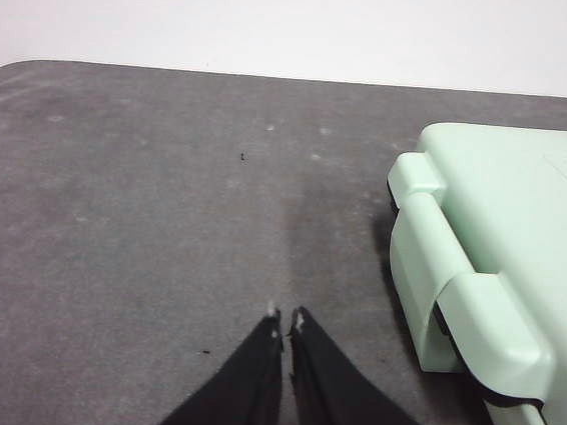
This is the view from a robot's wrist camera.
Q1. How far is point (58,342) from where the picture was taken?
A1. 10.1 inches

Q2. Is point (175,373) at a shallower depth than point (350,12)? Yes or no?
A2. yes

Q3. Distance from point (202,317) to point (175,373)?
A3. 1.6 inches

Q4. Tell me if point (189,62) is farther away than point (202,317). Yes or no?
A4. yes

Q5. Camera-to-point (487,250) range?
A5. 8.8 inches

